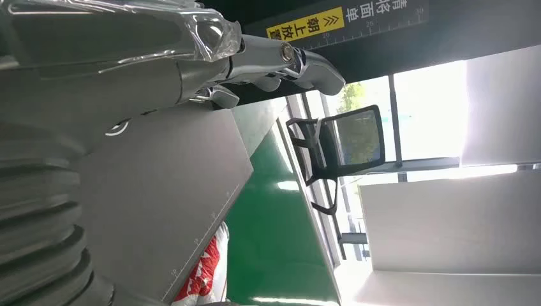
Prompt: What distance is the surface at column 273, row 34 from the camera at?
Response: Roughly 0.317 metres

